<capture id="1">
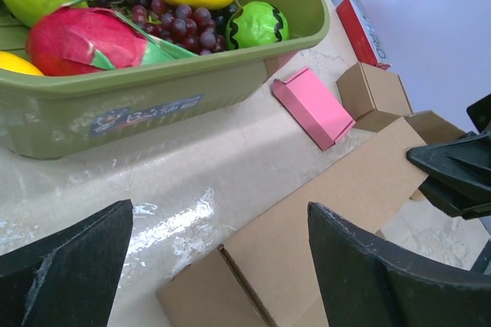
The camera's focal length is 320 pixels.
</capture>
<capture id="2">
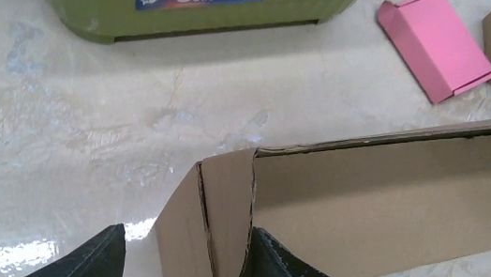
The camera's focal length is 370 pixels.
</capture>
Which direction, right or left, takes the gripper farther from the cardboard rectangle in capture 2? left
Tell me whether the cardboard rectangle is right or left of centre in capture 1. right
